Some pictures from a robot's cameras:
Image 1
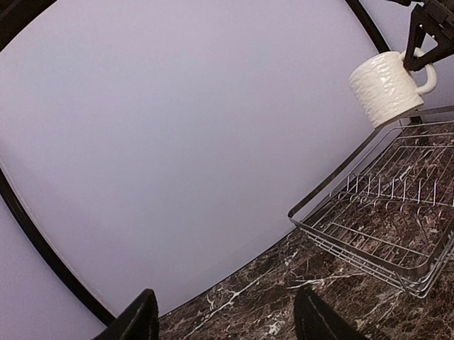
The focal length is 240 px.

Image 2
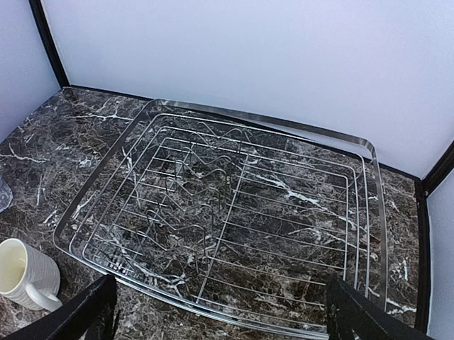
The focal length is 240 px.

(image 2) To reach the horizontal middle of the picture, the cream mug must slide right.
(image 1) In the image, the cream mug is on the right.
